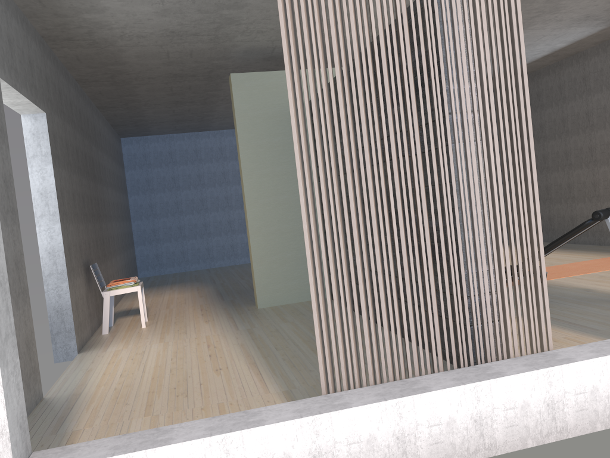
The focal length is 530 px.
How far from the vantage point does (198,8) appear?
173 inches

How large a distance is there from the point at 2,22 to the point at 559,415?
3.99 meters

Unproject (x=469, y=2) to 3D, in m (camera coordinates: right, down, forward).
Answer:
(0.72, -0.99, 2.30)

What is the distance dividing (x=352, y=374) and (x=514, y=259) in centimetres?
89

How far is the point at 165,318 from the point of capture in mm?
5742

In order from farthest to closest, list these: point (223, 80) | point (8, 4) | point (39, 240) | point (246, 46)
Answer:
1. point (223, 80)
2. point (246, 46)
3. point (39, 240)
4. point (8, 4)

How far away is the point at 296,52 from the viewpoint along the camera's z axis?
2.16m

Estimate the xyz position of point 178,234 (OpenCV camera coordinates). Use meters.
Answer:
(-2.54, 0.10, 10.60)

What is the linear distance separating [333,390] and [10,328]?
1.25m

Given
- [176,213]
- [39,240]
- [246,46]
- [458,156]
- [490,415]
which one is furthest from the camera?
[176,213]

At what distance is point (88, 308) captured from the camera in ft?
17.1

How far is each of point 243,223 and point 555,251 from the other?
5911 mm

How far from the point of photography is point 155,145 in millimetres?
10474

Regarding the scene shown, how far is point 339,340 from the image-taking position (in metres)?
2.19

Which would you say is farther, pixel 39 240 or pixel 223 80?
pixel 223 80

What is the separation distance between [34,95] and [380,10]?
309cm

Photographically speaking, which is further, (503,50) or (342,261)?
(503,50)

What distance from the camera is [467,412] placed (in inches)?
82.6

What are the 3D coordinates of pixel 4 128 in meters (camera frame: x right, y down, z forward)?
(-1.87, -0.63, 3.29)

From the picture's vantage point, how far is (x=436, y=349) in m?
3.34

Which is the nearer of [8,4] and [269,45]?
[8,4]

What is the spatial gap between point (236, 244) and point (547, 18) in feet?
23.1

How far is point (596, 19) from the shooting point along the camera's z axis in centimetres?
602
